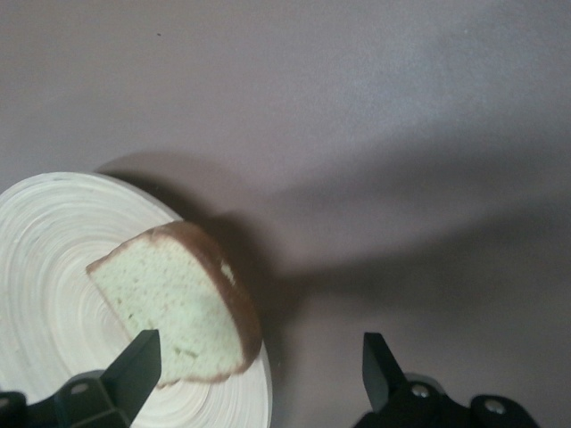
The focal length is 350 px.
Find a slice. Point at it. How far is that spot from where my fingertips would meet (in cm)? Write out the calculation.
Where the fingertips would meet: at (264, 341), depth ~ 16.4 cm
Slice: at (179, 308), depth ~ 22.2 cm
Ahead = object depth - fingertip depth = 22.2 - 16.4 = 5.8 cm
Right of the fingertips ~ -5.9 cm
Down from the fingertips ~ 0.0 cm
Distance = sqrt(ahead**2 + right**2 + down**2) = sqrt(5.8**2 + (-5.9)**2 + 0.0**2) = 8.3 cm
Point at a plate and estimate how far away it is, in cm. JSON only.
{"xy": [45, 268], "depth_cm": 31.3}
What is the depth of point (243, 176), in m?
0.244
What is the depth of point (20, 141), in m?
0.315
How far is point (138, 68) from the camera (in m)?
0.254
